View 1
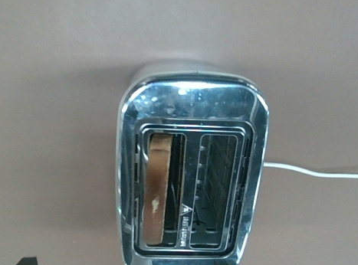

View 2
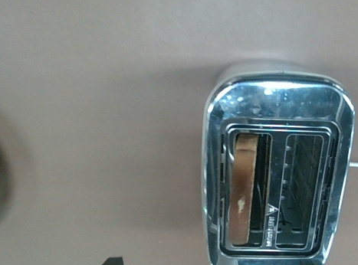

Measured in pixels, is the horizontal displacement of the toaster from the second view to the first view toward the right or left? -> left
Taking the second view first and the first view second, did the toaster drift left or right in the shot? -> left
